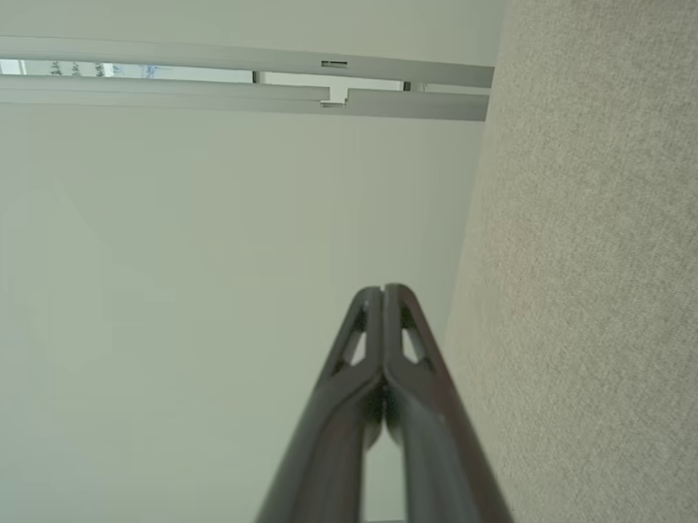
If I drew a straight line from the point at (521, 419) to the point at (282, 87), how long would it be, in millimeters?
roughly 556 millimeters

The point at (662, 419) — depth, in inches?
Looks like 7.0 inches.

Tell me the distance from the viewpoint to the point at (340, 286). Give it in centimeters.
85.3 centimeters.

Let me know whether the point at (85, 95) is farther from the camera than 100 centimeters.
no

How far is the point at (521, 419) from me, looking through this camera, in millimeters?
The depth is 293 millimeters.

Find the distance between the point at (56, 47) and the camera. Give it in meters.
Close to 0.640 meters.

